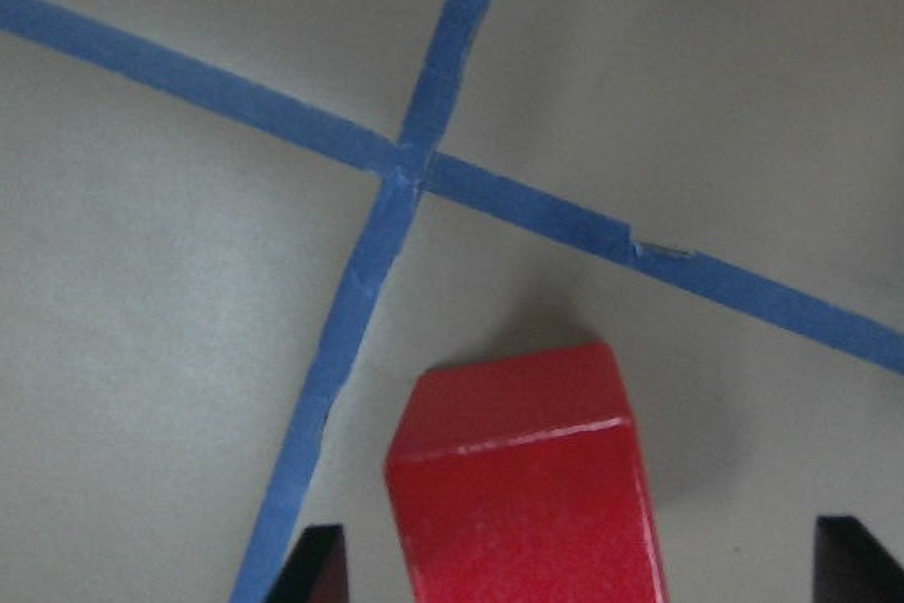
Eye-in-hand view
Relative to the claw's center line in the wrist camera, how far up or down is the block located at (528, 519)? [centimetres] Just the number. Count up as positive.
1.0

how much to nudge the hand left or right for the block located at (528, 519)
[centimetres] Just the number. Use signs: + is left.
1.0

